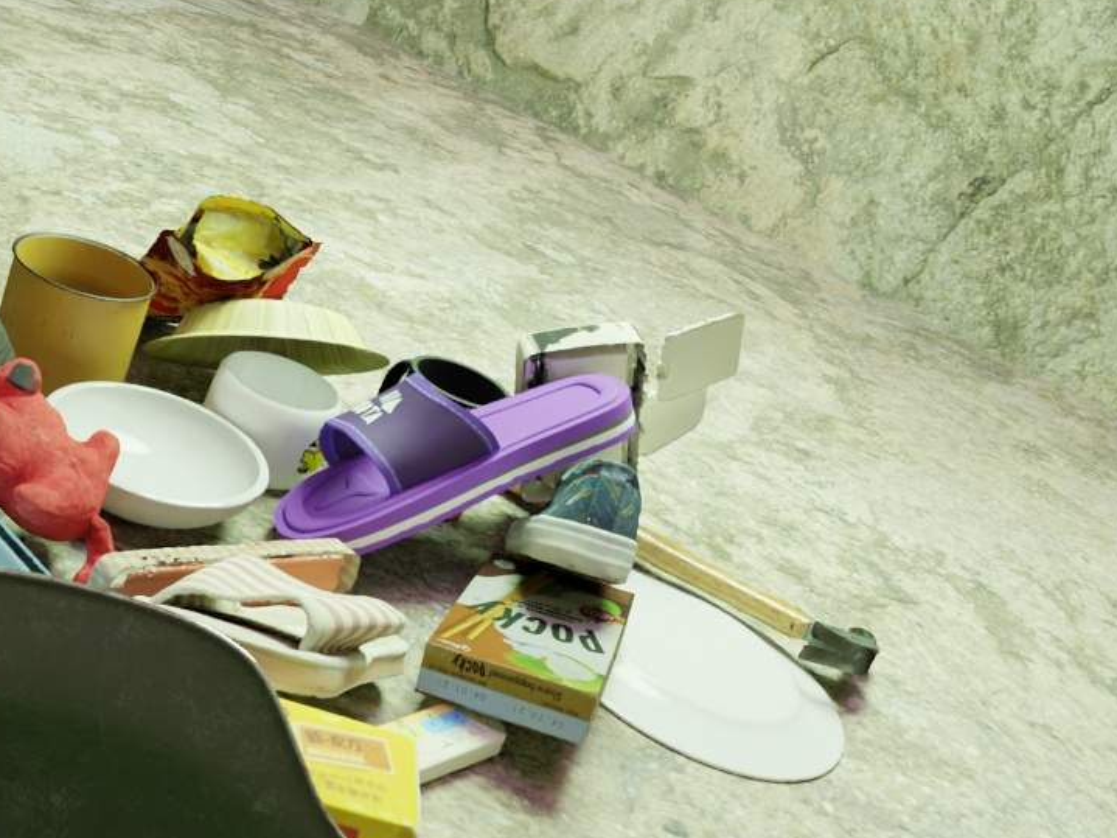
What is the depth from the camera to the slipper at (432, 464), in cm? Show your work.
Edges: (275, 528), (621, 380)
Real size parallel to the image plane: about 25.4 cm
Size in pixels = sqrt((621 - 275)^2 + (528 - 380)^2) = 376 px
Focal length: about 1430 px
Depth = focal length * real size / size in pixels = 1430 * 25.4 / 376 = 96.6 cm
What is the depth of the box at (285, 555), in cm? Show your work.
Edges: (93, 569), (360, 565)
Real size parallel to the image plane: about 15.4 cm
Size in pixels = sqrt((360 - 93)^2 + (569 - 565)^2) = 267 px
Depth = focal length * real size / size in pixels = 1430 * 15.4 / 267 = 82.5 cm
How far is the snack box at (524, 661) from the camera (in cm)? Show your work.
Edges: (437, 625), (608, 677)
Real size parallel to the image plane: about 11.2 cm
Size in pixels = sqrt((608 - 437)^2 + (677 - 625)^2) = 179 px
Depth = focal length * real size / size in pixels = 1430 * 11.2 / 179 = 89.5 cm
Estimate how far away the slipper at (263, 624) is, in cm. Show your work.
Edges: (160, 589), (401, 672)
Real size parallel to the image plane: about 13.0 cm
Size in pixels = sqrt((401 - 160)^2 + (672 - 589)^2) = 255 px
Depth = focal length * real size / size in pixels = 1430 * 13.0 / 255 = 72.9 cm
